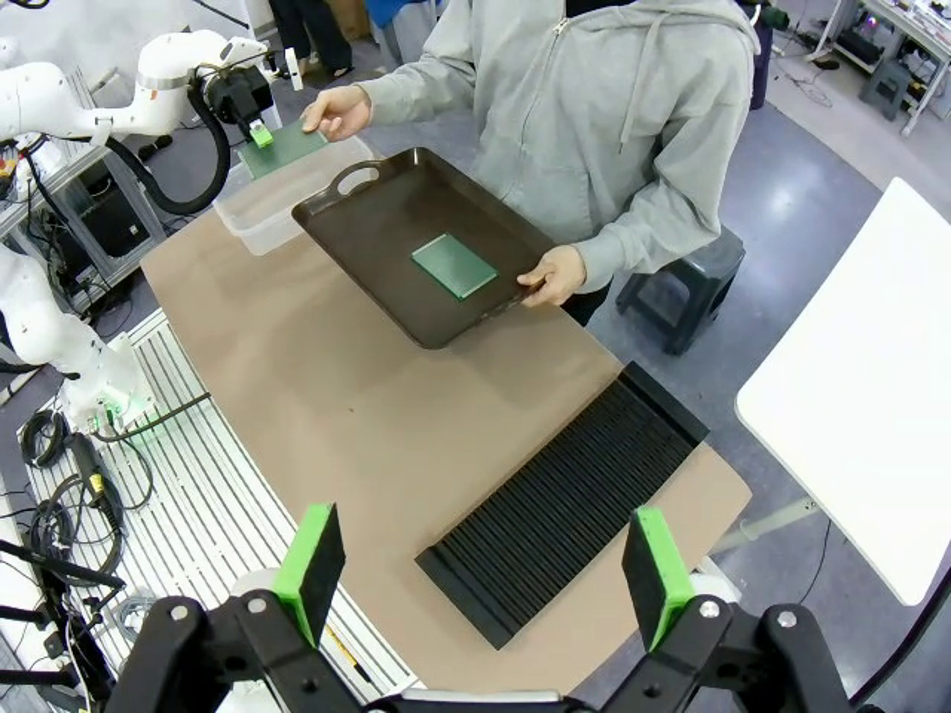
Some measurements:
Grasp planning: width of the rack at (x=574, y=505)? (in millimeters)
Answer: 175 millimeters
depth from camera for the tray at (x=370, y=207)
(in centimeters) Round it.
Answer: 87 centimeters
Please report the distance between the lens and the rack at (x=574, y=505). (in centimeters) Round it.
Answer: 79 centimeters
